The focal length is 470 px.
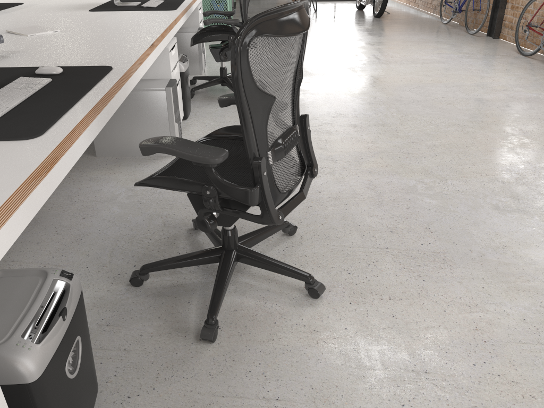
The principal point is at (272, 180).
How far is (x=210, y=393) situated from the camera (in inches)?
57.2

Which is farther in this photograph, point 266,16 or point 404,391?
point 404,391

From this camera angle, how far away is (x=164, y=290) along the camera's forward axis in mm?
1888

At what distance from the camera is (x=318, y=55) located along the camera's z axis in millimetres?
5833

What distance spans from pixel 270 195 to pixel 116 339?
0.76 m

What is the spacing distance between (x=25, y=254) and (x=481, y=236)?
2.10 metres

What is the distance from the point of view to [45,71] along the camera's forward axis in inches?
73.4

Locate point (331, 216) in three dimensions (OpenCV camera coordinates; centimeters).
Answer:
(30, 18, 239)

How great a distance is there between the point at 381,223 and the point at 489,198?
69 centimetres

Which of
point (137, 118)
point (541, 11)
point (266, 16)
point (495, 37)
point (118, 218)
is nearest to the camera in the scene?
point (266, 16)

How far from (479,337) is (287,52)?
1.19 meters

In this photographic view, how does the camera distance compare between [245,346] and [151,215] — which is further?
[151,215]

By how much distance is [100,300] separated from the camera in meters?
1.83

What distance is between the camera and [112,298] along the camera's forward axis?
184 centimetres

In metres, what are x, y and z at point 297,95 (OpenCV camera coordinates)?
(0.09, -0.30, 1.69)

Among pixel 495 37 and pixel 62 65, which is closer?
pixel 62 65

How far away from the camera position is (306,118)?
1787 mm

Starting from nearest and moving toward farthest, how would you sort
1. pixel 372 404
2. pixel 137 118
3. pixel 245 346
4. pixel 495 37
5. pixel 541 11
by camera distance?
pixel 372 404 → pixel 245 346 → pixel 137 118 → pixel 541 11 → pixel 495 37

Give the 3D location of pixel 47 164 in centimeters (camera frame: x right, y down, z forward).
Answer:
(-56, -4, 117)

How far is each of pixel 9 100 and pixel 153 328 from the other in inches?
36.2

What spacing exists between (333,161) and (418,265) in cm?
111

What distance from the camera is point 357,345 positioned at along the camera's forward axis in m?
1.63

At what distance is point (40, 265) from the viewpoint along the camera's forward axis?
2.04m
